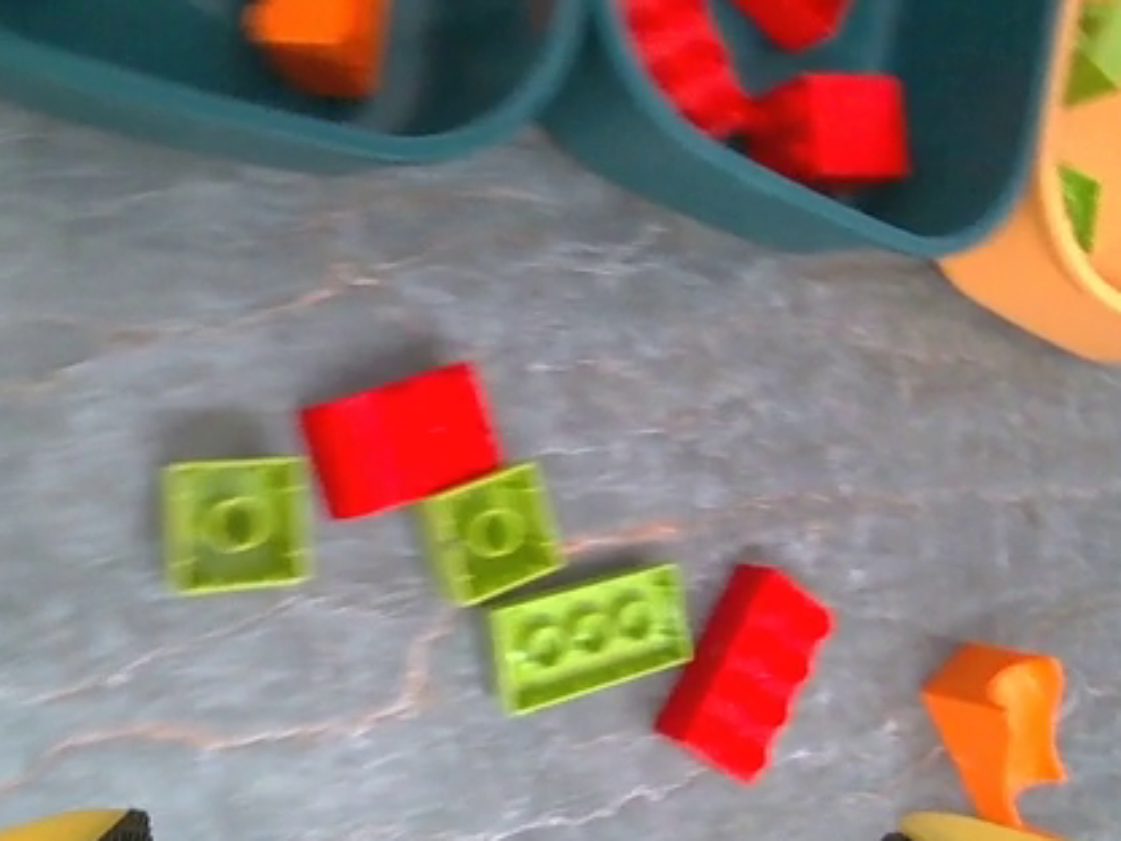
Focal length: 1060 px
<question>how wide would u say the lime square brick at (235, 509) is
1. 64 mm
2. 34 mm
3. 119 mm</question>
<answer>2.</answer>
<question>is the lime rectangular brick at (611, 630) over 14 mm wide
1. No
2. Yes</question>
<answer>2.</answer>
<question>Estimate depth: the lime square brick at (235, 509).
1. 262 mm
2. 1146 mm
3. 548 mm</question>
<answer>1.</answer>
